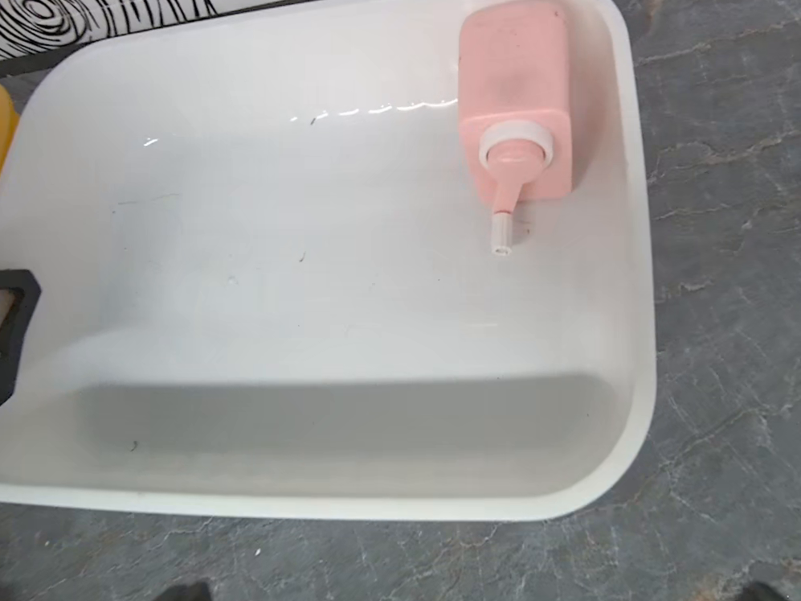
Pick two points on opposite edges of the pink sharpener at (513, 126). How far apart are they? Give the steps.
Physical size ≈ 5.1 cm
Edge pixels: (458, 127), (571, 125)
Size in pixels = √((571 − 458)² + (127 − 125)²) = 113 px
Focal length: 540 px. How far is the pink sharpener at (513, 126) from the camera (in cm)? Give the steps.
Depth = focal length × physical size / size in pixels = 540 × 5.1 / 113 = 24.4 cm
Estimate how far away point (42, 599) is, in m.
0.307
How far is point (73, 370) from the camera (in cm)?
33.7
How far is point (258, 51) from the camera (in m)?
0.322
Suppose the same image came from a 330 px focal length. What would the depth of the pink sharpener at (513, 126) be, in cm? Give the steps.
Depth = focal length × physical size / size in pixels = 330 × 5.1 / 113 = 14.9 cm
